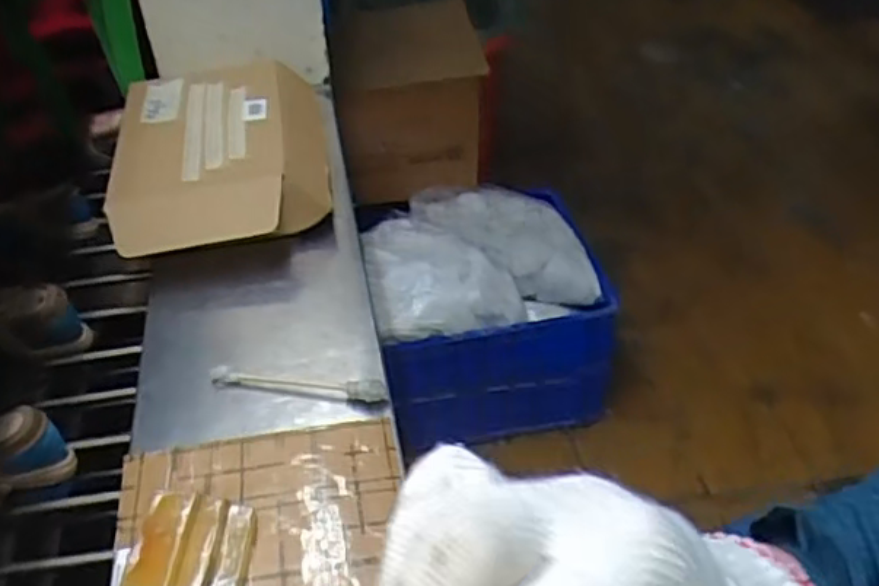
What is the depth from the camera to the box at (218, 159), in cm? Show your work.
Edges: (110, 167), (329, 167)
Actual size across the line of sight ≈ 26.7 cm
Size in pixels = 329 - 110 = 219 px
Focal length ≈ 830 px
Distance = focal length · actual size / size in pixels = 830 · 26.7 / 219 = 101.2 cm
